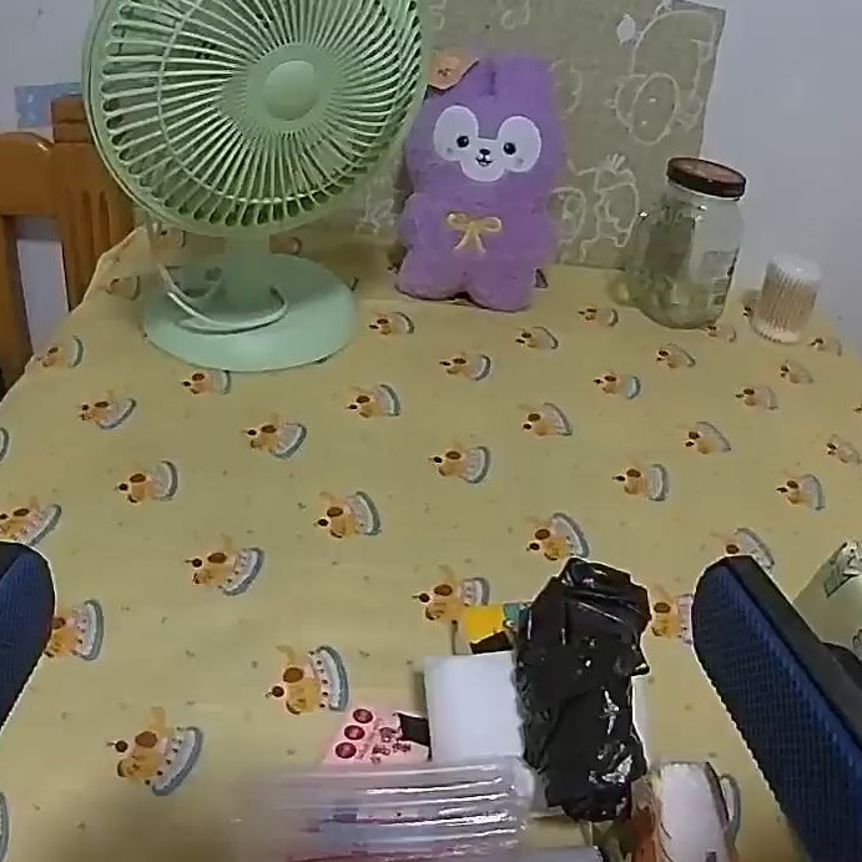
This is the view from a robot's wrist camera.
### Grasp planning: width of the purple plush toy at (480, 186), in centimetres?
12.9

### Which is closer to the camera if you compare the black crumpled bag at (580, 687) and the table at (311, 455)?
black crumpled bag

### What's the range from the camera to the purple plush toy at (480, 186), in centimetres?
62.0

